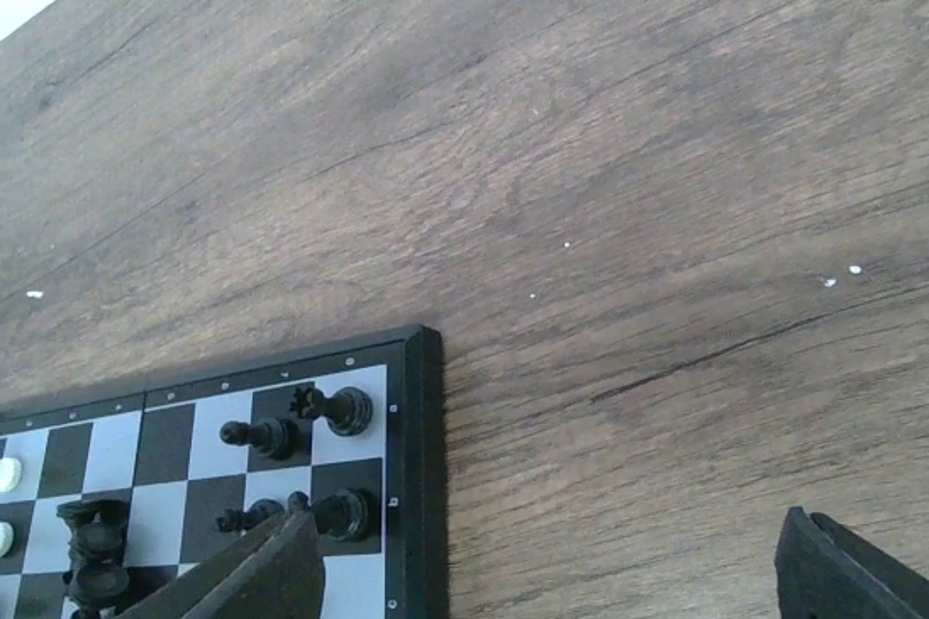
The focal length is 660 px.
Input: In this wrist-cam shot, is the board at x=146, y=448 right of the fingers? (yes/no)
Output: no
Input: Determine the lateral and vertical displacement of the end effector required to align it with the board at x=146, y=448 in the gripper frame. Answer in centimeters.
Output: left by 16.9 and down by 9.6
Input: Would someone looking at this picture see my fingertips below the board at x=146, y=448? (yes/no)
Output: yes
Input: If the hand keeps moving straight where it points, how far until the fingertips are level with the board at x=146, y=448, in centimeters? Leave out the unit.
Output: 15.4
